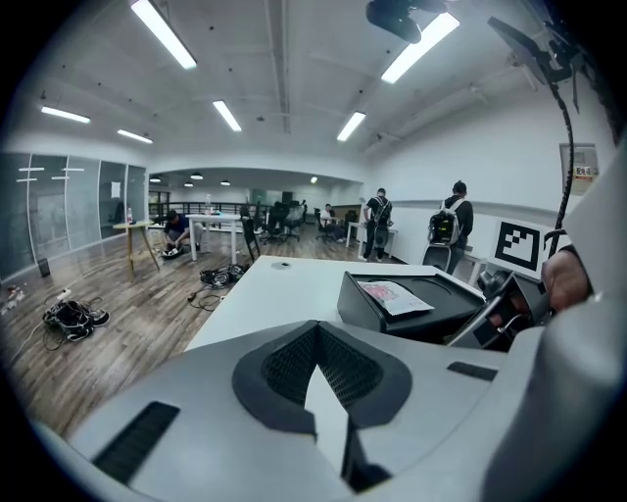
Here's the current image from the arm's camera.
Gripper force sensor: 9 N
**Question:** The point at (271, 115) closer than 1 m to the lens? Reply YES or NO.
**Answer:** NO.

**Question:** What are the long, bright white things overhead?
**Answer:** ceiling lights

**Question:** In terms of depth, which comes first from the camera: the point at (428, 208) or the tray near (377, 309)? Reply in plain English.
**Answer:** For the point at (428, 208) versus the tray near (377, 309), closer to the camera is the tray near (377, 309).

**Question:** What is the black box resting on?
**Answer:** a white table

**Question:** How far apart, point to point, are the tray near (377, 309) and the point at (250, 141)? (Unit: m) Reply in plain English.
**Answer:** Measured in 3D, the distance from the tray near (377, 309) to the point at (250, 141) is 4.71 m.

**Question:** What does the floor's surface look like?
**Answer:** wood planks

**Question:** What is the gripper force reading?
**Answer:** 9 N

